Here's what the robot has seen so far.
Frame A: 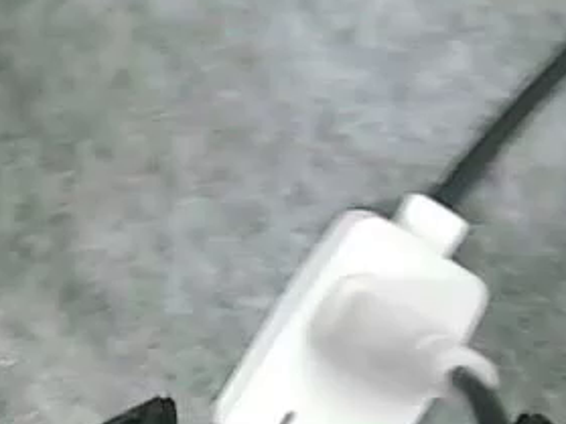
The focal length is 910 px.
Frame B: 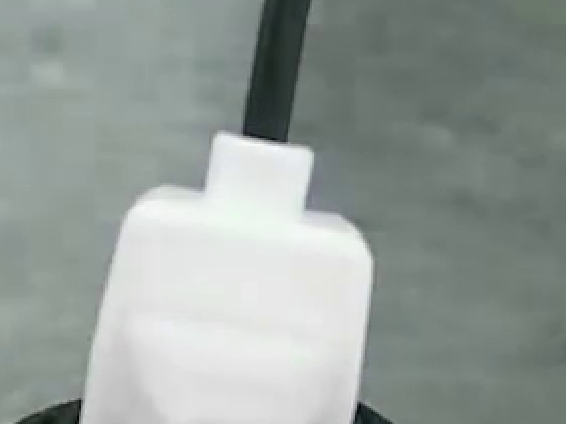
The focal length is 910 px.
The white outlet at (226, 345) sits 12 centimetres from the camera.
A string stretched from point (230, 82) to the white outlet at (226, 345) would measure 9 centimetres.
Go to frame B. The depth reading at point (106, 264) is 19 centimetres.
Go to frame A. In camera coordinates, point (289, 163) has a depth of 17 centimetres.
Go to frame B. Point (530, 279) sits 20 centimetres from the camera.
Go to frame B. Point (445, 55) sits 19 centimetres from the camera.
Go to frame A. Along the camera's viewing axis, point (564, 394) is 18 centimetres out.
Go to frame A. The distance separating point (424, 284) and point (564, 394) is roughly 4 centimetres.
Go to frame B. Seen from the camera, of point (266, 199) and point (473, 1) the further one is point (473, 1).
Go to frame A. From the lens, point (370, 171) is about 17 centimetres away.
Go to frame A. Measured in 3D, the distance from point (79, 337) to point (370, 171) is 7 centimetres.
